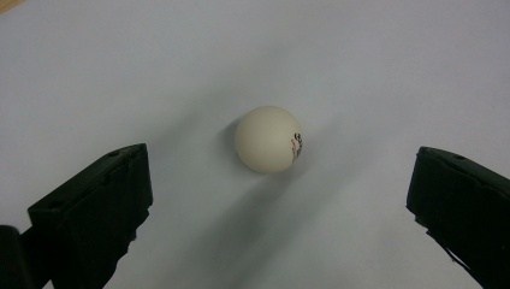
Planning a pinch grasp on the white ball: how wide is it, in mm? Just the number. 36
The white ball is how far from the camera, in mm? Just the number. 139
